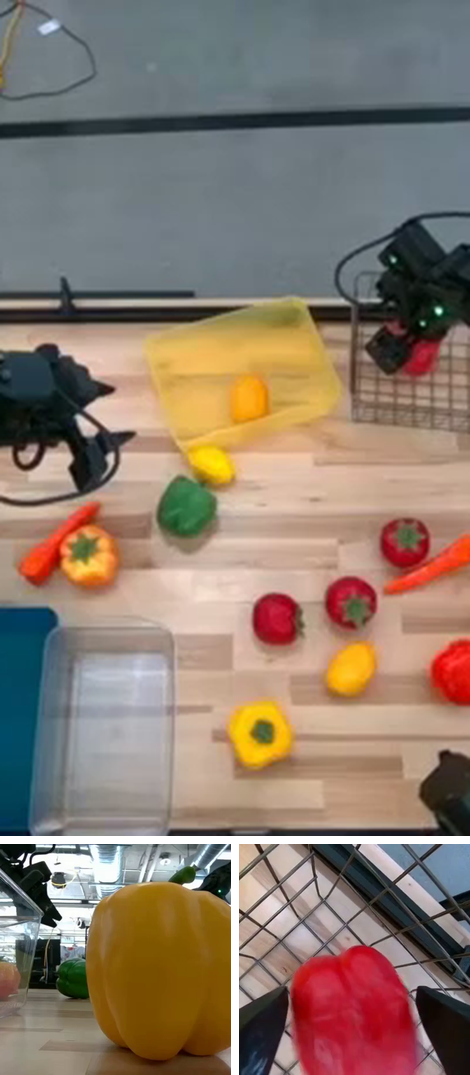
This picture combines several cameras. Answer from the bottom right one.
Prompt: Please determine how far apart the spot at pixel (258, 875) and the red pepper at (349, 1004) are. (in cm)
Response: About 14.4 cm.

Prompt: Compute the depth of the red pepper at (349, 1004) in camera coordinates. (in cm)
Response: About 8.7 cm.

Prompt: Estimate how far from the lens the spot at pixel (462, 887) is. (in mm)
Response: About 1160 mm.

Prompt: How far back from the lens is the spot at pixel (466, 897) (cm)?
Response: About 22.8 cm.

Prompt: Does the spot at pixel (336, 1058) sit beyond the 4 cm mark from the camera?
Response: Yes.

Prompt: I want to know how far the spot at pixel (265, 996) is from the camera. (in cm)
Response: About 8.9 cm.

